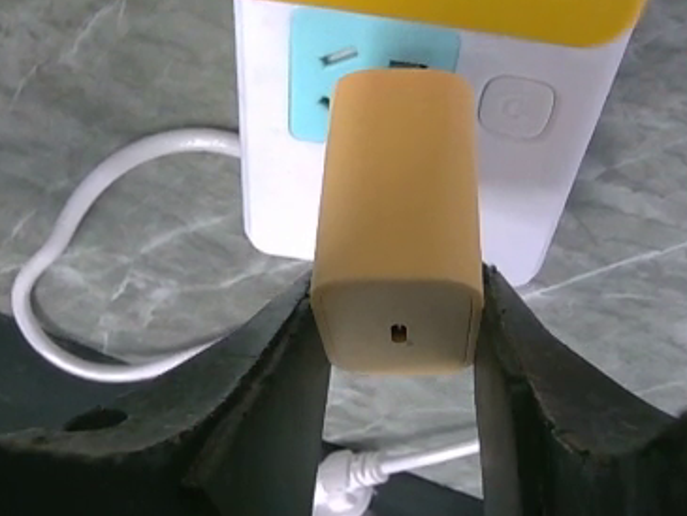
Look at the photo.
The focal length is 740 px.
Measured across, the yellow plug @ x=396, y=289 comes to 2.6 cm.
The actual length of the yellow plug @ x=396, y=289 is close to 5.5 cm.
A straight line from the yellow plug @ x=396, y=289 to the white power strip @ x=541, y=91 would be 5.8 cm long.
